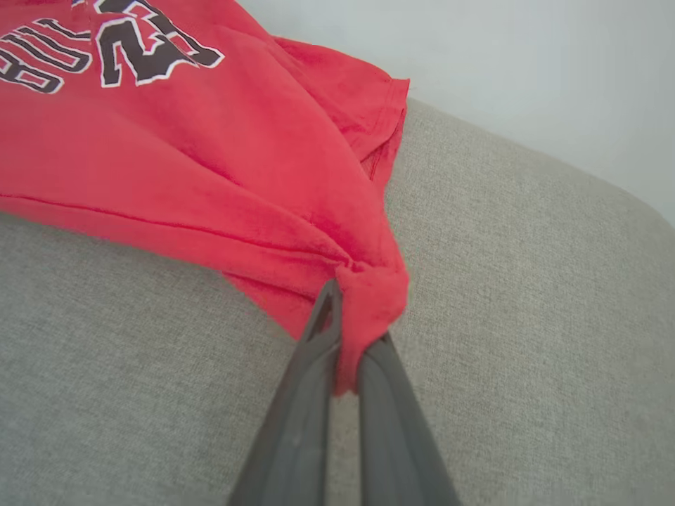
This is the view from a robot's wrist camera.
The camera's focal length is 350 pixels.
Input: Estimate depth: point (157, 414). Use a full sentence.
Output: In camera coordinates, point (157, 414) has a depth of 5.5 in.
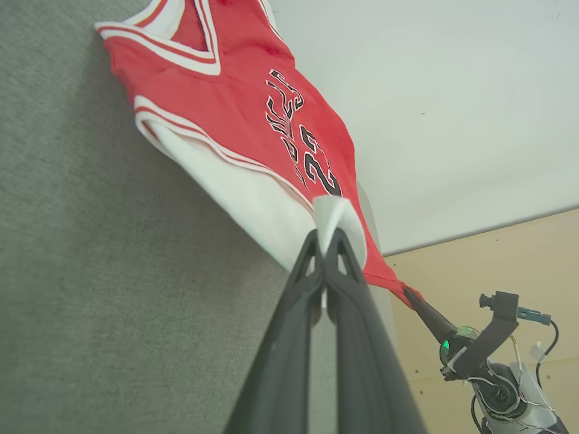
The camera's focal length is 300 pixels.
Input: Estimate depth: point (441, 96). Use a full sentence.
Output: In camera coordinates, point (441, 96) has a depth of 26.9 in.
